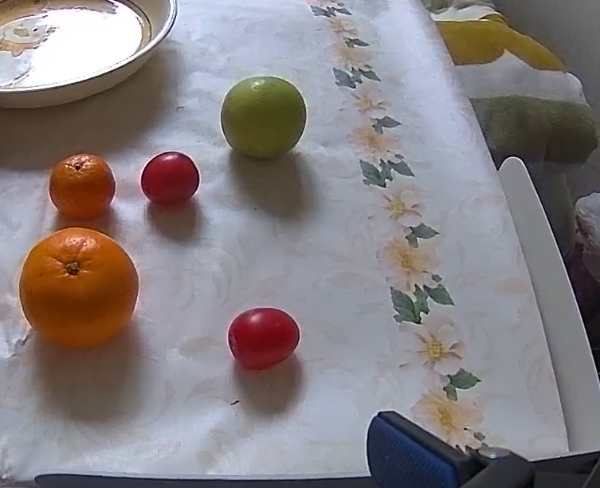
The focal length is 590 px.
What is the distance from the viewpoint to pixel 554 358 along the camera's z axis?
1.010 ft

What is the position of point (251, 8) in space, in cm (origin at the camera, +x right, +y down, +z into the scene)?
(-3.5, -20.1, 47.9)

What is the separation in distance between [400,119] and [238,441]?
0.848 ft

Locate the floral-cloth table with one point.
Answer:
(326,408)

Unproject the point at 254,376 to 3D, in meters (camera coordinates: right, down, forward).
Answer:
(-0.021, 0.064, 0.283)

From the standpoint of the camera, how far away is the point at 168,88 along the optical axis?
39.7 centimetres

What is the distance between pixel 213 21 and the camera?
458 millimetres

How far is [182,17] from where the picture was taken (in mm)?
456

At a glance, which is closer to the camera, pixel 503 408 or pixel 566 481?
pixel 566 481

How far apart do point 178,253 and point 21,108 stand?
0.151 metres

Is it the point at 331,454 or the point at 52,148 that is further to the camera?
the point at 52,148

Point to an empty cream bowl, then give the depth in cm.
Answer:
[47,29], 41.4 cm

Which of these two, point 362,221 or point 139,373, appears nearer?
point 139,373

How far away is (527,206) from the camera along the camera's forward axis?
0.349m

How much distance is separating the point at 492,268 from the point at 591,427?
0.112 meters

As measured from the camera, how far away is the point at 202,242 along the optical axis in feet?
1.070

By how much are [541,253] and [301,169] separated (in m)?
0.156

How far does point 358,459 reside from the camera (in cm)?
26.4

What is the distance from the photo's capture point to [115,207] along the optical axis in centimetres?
32.9
